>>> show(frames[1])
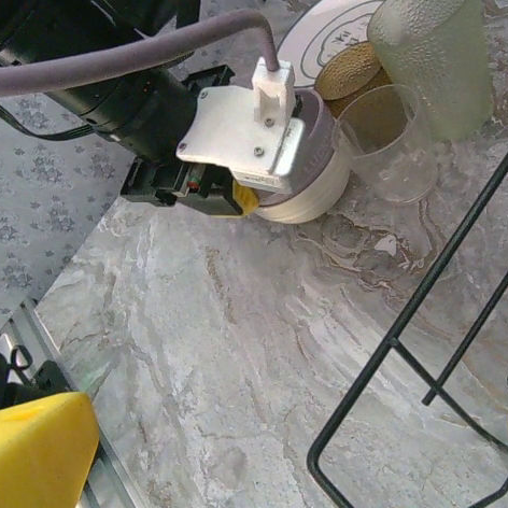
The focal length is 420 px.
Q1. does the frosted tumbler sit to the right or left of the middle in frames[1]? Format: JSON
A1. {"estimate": "right"}

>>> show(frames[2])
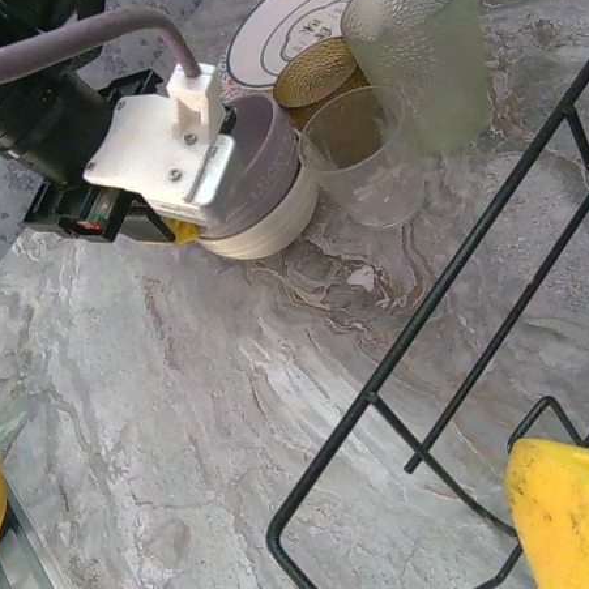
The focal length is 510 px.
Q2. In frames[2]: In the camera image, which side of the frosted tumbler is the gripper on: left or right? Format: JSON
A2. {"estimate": "left"}

